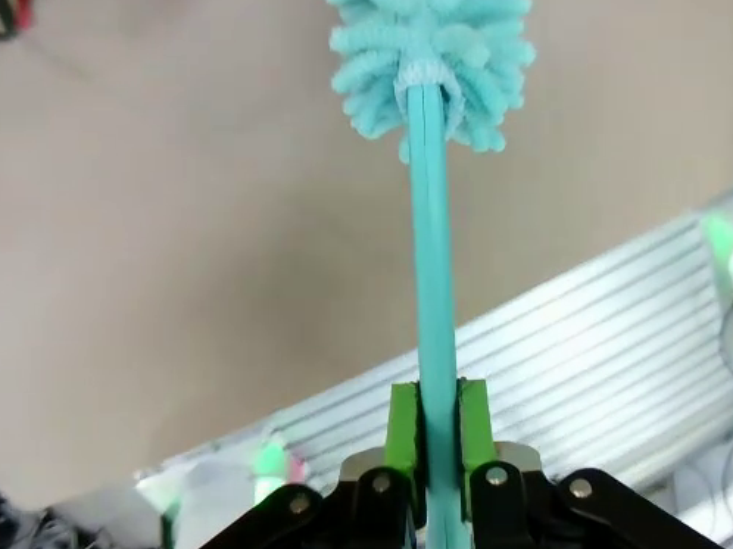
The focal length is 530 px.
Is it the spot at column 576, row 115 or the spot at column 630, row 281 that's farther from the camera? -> The spot at column 630, row 281.
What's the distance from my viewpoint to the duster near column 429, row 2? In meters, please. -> Around 0.136 meters.
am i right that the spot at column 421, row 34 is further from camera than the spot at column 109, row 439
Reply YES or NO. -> NO.
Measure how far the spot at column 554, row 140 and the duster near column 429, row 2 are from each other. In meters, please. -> Around 0.274 meters.
